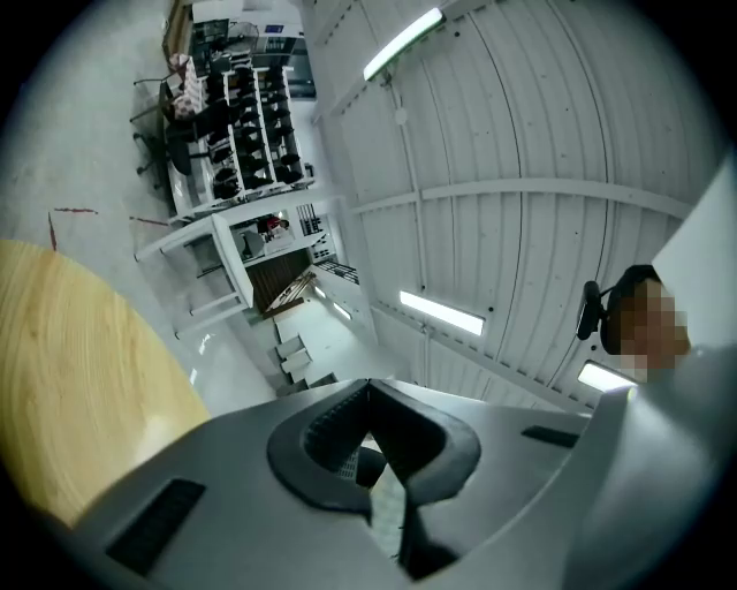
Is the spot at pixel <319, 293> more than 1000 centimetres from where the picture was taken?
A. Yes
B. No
B
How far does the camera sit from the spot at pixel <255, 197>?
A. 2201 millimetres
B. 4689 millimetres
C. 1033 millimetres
A
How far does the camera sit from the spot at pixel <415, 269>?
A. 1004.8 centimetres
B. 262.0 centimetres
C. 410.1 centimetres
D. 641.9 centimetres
B
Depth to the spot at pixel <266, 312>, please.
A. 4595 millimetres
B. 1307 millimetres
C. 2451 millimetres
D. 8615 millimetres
A
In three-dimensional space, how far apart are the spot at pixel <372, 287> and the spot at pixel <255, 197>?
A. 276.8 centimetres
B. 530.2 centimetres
A
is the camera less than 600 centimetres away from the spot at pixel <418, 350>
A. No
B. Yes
B
